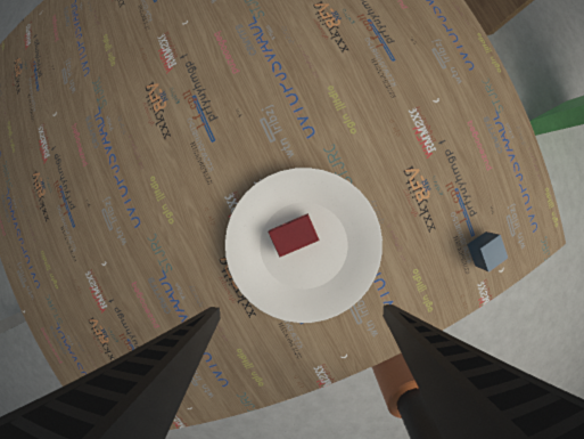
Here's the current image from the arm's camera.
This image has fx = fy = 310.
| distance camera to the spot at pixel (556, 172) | 112.8 cm |
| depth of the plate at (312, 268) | 44.3 cm |
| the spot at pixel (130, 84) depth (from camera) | 43.3 cm |
